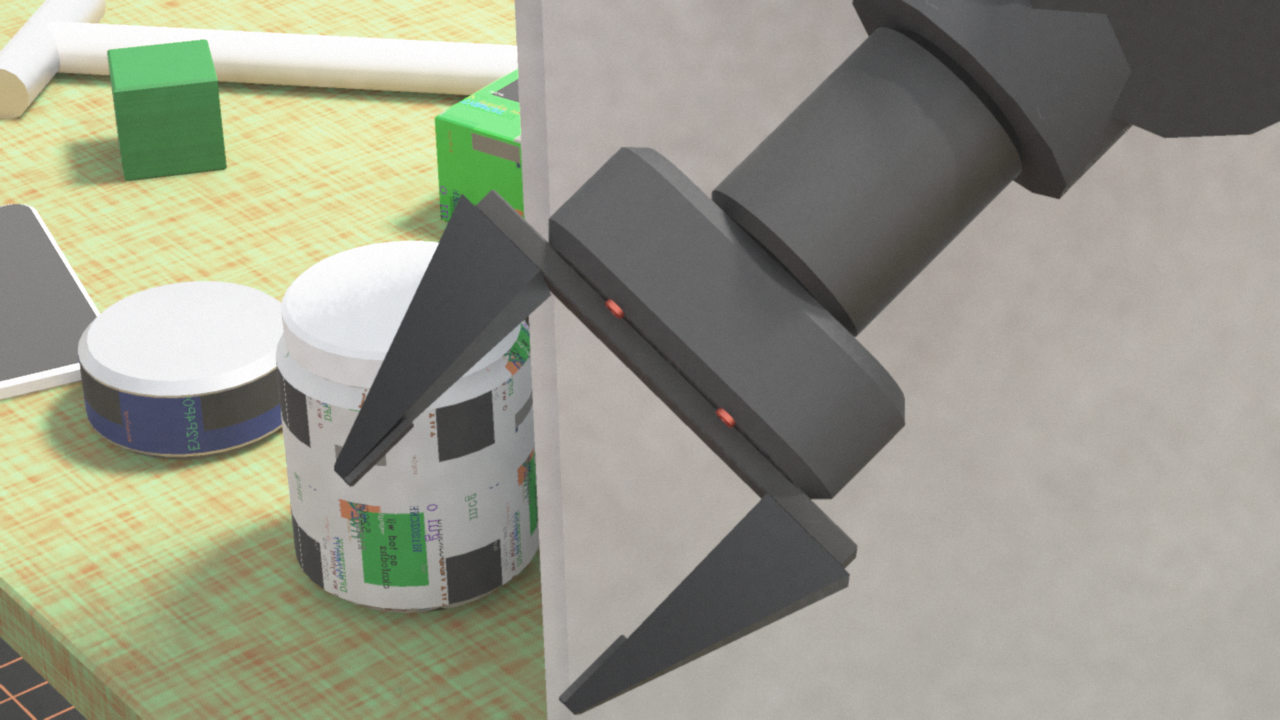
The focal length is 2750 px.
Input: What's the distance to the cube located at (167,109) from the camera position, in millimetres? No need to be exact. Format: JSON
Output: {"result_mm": 1237}
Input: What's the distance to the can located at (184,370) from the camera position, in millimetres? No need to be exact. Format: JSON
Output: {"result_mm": 1036}
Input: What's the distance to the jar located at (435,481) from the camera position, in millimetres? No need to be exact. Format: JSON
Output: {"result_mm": 926}
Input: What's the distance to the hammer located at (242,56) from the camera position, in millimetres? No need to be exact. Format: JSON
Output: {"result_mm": 1322}
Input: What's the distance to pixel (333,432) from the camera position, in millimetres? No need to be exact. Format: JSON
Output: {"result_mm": 921}
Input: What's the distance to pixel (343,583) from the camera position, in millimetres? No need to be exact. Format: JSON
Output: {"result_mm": 953}
